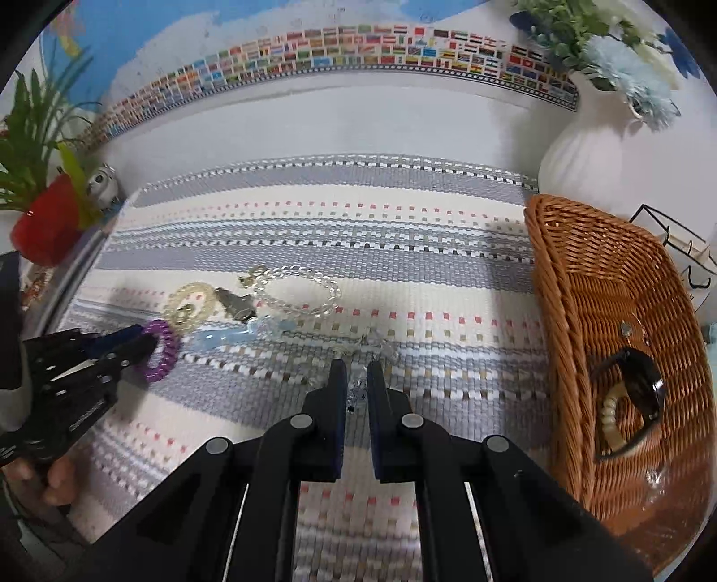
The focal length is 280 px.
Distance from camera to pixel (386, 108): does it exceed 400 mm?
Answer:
Nope.
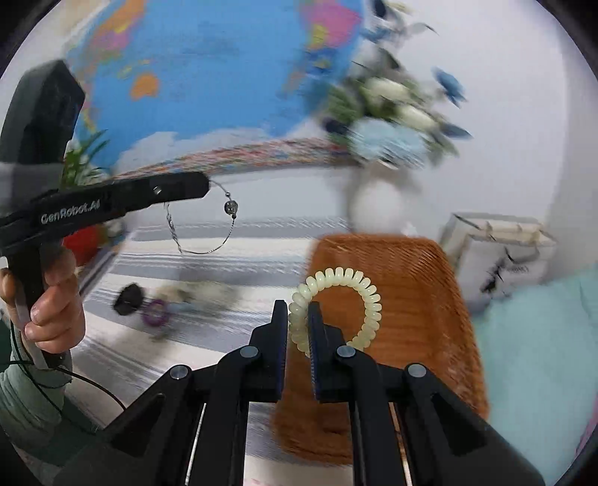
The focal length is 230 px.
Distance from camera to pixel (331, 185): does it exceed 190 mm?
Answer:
Yep.
